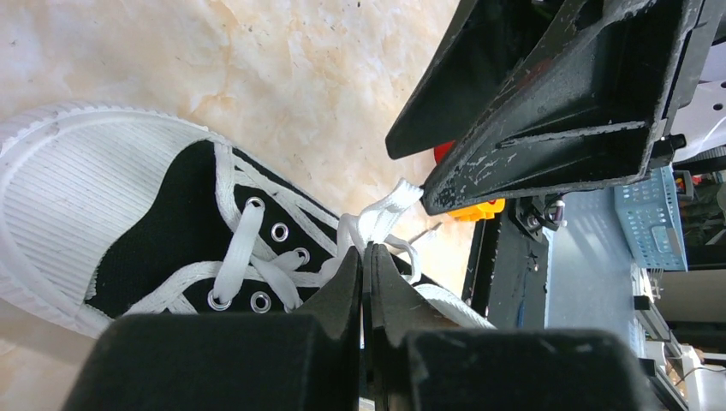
Measured from the camera, the point at (384, 82) is 311 millimetres away.
In this image, the depth of the point at (146, 95) is roughly 176 millimetres.
In this photo, of the point at (229, 78) and the point at (598, 217), the more distant one is the point at (598, 217).
The point at (253, 128) is at a depth of 214 millimetres.
As the crow flies, the point at (369, 28) to the point at (384, 82) is 47 millimetres.
